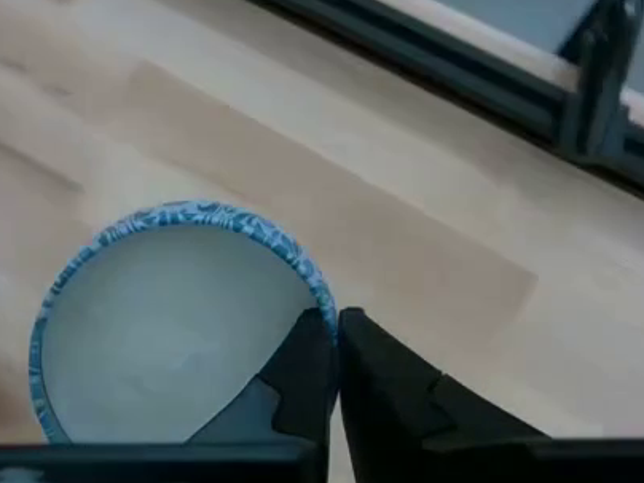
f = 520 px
the spot at pixel <440, 410>–the small blue-edged white cup at <176, 324> distance:
5.7 cm
depth of the small blue-edged white cup at <176, 324>:
10.2 cm
the spot at pixel <37, 429> farther than the spot at pixel <353, 348> by:
15.0 cm
distance from camera to the spot at pixel <595, 273>:
23.5 cm
Distance (the spot at pixel <37, 429>, the spot at pixel <595, 273>):
26.7 cm
